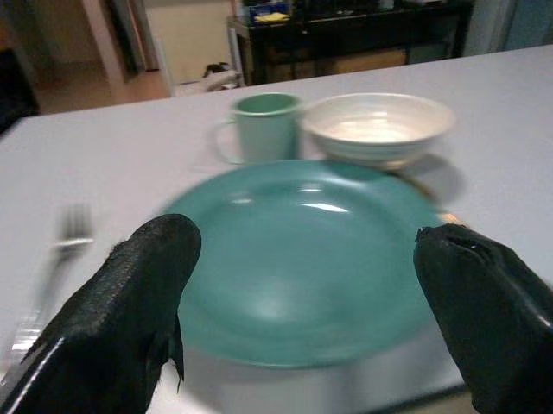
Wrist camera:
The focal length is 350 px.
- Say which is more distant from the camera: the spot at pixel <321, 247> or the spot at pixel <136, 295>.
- The spot at pixel <321, 247>.
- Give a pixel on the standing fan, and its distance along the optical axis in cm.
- I can't answer that: there isn't a standing fan in the photo.
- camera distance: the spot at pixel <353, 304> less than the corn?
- I don't see any corn in this image.
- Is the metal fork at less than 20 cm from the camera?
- No.
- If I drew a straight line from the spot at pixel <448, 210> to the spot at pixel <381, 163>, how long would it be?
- 7.7 cm.
